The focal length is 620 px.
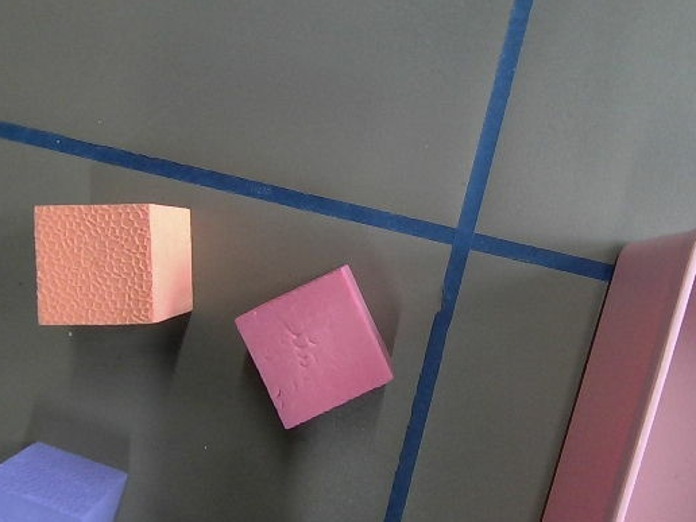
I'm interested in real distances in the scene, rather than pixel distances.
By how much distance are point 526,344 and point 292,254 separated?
0.480 feet

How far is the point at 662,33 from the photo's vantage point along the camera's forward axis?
1.140 feet

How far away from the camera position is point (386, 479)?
36.9 cm

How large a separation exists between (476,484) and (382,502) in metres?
0.057

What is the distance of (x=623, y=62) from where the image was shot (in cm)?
34.9

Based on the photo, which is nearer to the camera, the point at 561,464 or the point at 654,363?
the point at 654,363

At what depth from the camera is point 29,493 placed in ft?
1.069

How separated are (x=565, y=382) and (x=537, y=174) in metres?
0.121

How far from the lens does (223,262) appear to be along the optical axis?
368 mm

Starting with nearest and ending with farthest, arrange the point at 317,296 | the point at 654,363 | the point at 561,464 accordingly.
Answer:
the point at 654,363 → the point at 317,296 → the point at 561,464

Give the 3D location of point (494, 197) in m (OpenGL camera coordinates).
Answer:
(0.084, 0.036, -0.357)

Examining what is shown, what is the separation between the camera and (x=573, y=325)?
35.8 centimetres

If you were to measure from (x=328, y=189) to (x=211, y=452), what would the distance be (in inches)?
6.79

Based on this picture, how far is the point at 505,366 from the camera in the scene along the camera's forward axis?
1.186 feet

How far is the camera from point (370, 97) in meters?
0.359

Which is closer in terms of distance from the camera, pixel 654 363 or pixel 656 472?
pixel 654 363

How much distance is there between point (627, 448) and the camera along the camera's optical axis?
0.888 feet

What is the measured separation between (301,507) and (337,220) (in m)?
0.173

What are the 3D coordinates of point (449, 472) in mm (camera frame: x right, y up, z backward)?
(60, -125, -366)

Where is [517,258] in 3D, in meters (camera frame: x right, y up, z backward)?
(0.097, 0.002, -0.358)

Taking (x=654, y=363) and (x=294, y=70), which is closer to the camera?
(x=654, y=363)

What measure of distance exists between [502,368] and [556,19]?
20.1 cm

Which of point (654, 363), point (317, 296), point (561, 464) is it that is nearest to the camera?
point (654, 363)
